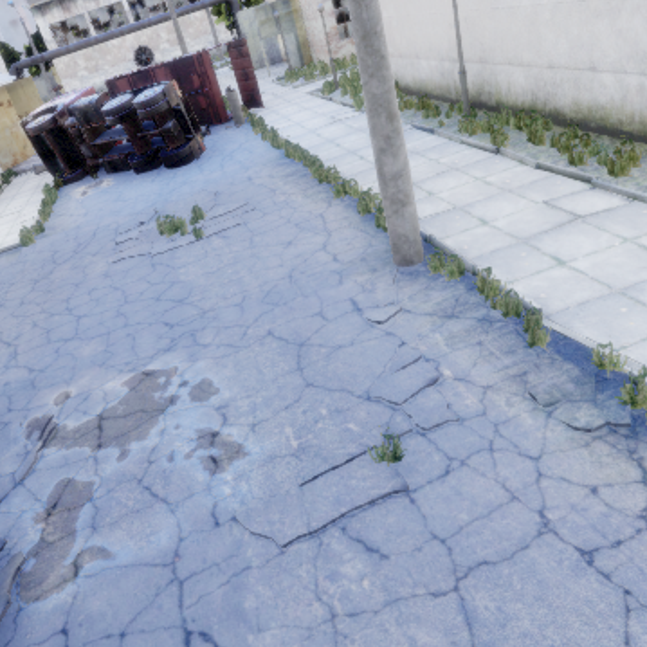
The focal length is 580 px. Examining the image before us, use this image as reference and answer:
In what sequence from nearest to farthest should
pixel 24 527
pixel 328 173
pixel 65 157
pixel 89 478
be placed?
pixel 24 527 < pixel 89 478 < pixel 328 173 < pixel 65 157

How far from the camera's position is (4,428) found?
811cm

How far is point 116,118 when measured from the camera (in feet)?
63.8

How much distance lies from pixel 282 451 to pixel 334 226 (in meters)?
6.43

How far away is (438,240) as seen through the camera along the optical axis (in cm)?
1002

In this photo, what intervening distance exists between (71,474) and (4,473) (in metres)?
1.10

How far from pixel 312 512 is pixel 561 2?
11.9 meters

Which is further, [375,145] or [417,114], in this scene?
[417,114]

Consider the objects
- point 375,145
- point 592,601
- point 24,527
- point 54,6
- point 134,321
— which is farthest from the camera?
point 54,6

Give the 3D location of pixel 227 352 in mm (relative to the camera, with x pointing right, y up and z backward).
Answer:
(-1492, -426, -8705)

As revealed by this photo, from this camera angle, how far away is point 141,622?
201 inches

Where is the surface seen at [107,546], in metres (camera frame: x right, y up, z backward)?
(-2.30, -2.35, -5.92)

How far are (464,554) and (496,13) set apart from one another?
13.7 meters

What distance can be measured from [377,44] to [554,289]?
4129 mm

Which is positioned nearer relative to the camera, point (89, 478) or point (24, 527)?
point (24, 527)

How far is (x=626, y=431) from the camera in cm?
598

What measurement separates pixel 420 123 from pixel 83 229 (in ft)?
34.2

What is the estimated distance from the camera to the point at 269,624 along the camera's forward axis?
4913mm

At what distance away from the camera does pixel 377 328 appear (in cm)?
838

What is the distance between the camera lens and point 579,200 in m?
10.3

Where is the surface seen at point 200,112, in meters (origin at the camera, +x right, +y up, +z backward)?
(-5.62, 9.60, -25.25)

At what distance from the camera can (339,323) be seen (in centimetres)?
872

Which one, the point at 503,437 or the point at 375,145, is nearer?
the point at 503,437
